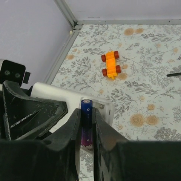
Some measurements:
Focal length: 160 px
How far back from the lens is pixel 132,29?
635 mm
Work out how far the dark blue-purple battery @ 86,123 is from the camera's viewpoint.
136 mm
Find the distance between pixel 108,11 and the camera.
685 mm
